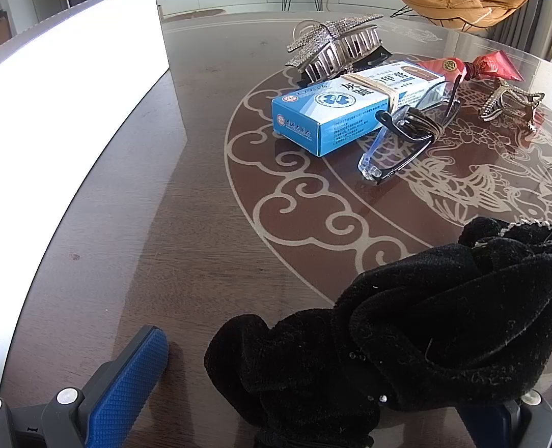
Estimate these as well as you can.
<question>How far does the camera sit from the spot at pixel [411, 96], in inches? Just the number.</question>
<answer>7.5</answer>
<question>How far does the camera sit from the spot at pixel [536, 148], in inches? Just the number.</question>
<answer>7.4</answer>
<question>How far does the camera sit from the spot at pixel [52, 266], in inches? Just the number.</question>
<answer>5.7</answer>
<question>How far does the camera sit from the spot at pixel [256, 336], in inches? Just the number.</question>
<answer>3.2</answer>
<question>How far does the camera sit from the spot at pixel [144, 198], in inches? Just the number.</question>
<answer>6.7</answer>
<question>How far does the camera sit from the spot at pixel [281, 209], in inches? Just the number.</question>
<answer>6.2</answer>
